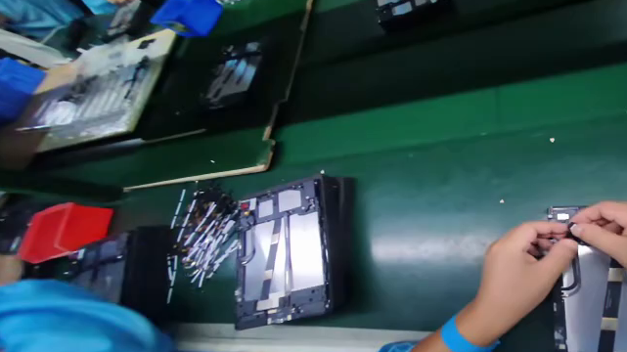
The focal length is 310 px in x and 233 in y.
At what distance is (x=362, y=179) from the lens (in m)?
0.538

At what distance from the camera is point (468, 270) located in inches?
14.06

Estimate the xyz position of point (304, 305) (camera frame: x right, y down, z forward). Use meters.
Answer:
(-0.011, 0.218, 0.446)

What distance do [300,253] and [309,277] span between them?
0.046 metres

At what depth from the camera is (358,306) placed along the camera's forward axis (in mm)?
454

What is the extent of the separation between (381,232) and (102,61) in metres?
1.289

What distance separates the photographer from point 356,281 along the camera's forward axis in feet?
1.523

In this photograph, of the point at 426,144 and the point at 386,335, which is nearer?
the point at 386,335

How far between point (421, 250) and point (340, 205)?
0.157m

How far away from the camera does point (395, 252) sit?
17.43 inches

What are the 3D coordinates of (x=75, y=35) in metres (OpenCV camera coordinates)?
(-0.754, -0.661, 1.690)

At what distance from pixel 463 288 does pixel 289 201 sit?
308 millimetres

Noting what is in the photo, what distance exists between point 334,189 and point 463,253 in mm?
236

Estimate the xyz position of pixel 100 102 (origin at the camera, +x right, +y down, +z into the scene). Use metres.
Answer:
(-0.535, -0.270, 1.298)

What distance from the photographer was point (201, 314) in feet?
2.251

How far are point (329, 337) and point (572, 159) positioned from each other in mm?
475

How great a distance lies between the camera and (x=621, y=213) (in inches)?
7.33

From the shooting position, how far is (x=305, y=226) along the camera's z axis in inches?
19.85

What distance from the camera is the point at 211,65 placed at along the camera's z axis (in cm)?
97.3
